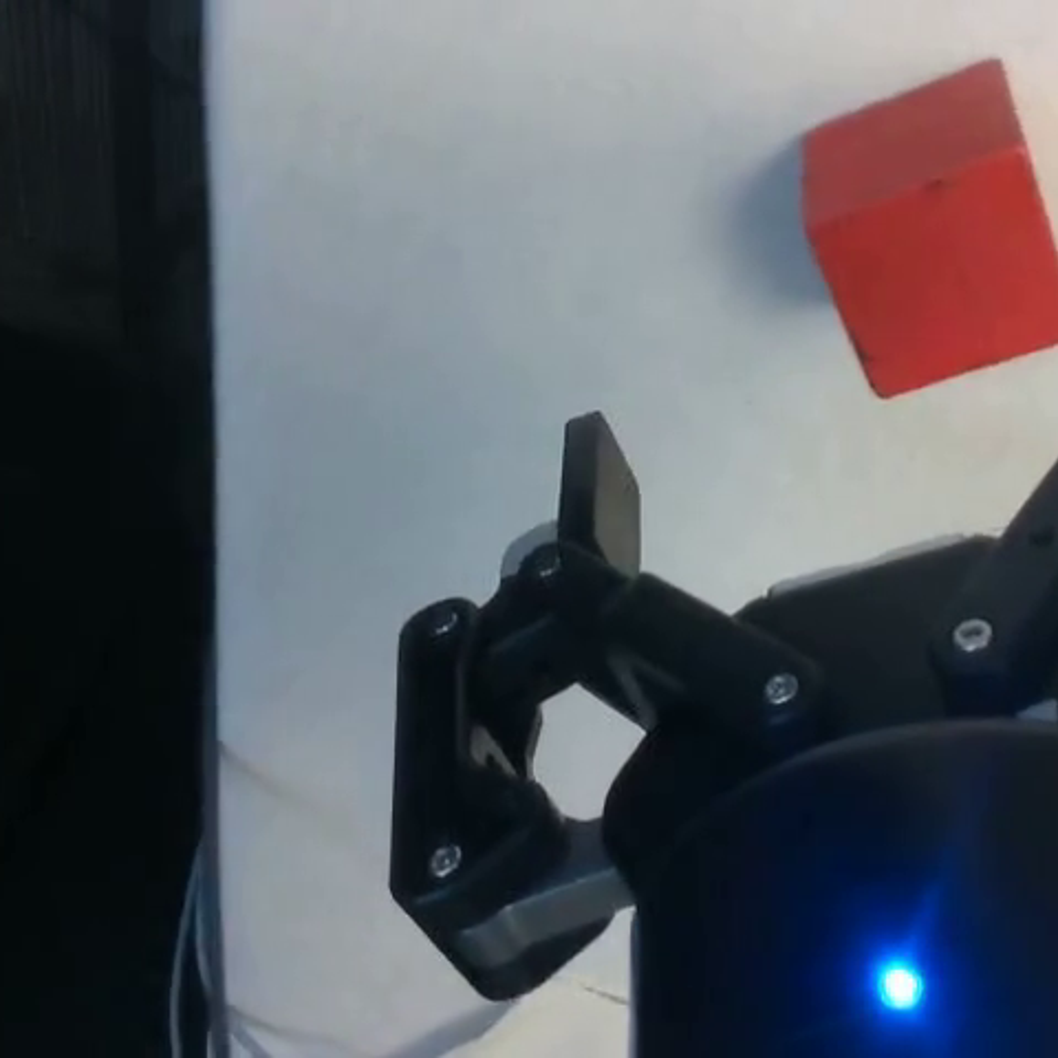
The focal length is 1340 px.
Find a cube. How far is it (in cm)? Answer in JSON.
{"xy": [935, 228], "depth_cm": 28.5}
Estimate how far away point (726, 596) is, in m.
0.424
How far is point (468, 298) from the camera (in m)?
0.362
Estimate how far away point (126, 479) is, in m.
1.158
